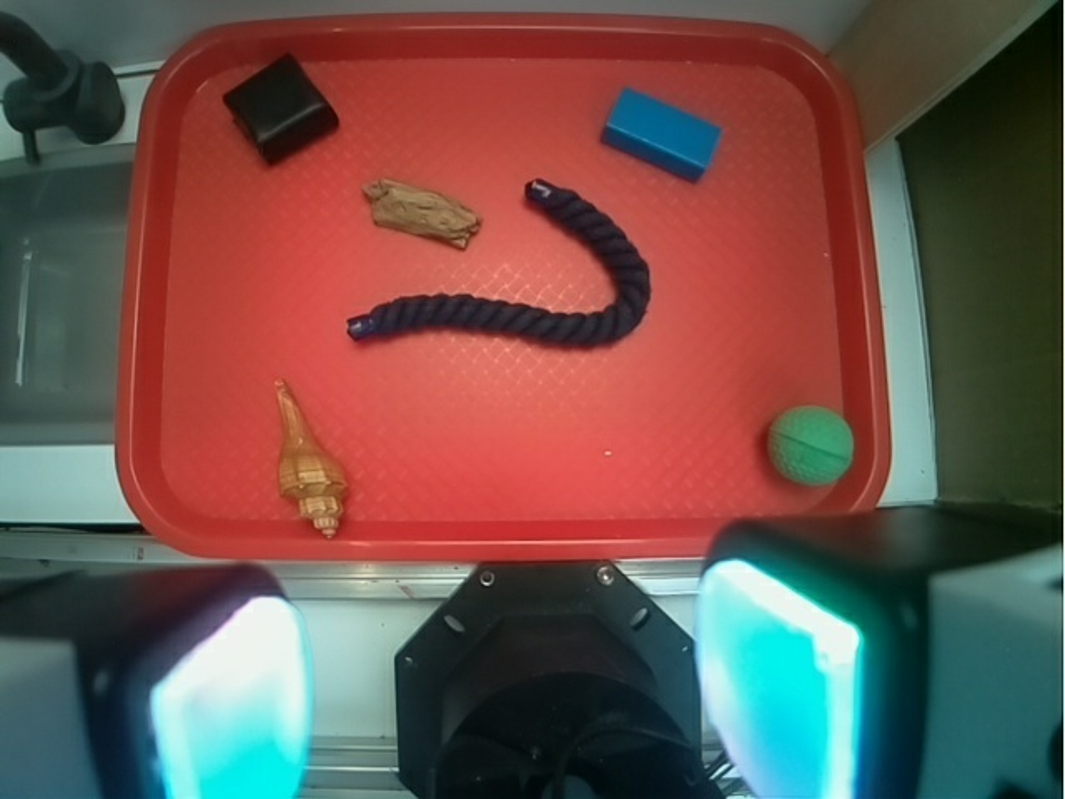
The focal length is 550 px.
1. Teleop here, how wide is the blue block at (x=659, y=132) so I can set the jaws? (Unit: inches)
The blue block at (x=659, y=132): about 1.4 in.
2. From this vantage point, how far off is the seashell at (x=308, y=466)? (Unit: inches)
Roughly 10.9 in.
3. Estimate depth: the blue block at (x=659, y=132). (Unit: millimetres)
I'd say 302 mm.
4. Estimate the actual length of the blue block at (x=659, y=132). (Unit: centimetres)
About 6.2 cm.
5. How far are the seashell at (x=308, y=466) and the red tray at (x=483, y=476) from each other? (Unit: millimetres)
Looks like 90 mm.
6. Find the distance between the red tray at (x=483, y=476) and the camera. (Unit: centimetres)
Close to 29.6 cm.
